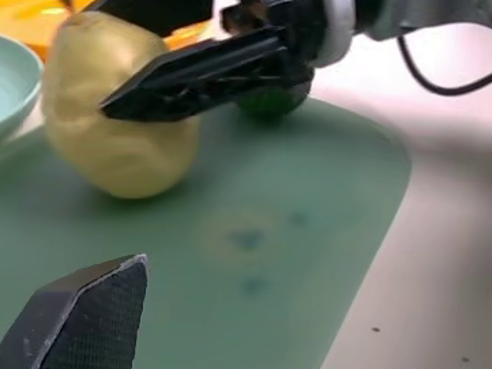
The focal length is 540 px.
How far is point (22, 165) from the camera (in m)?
0.290
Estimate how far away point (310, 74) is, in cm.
26.7
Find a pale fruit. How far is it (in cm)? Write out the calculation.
Position in the image: (131, 159)
Edges: (73, 15), (153, 195)
Apparent size = √((153 − 73)² + (195 − 15)²) = 197 px
Physical size ≈ 8.7 cm
Depth = focal length × physical size / apparent size = 540 × 8.7 / 197 = 23.8 cm
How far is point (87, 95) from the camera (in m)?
0.231
